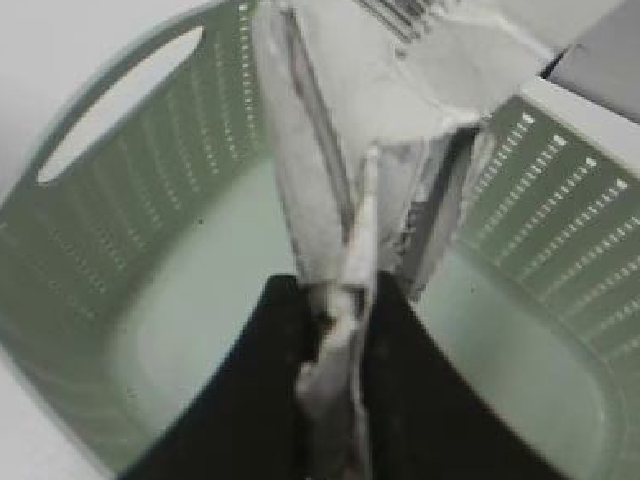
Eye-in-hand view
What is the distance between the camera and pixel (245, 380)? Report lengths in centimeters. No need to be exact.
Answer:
9 cm
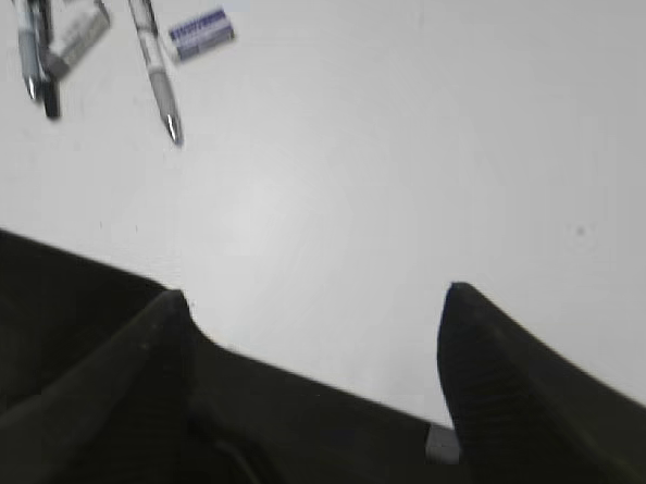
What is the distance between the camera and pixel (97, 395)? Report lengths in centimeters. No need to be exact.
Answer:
8 cm
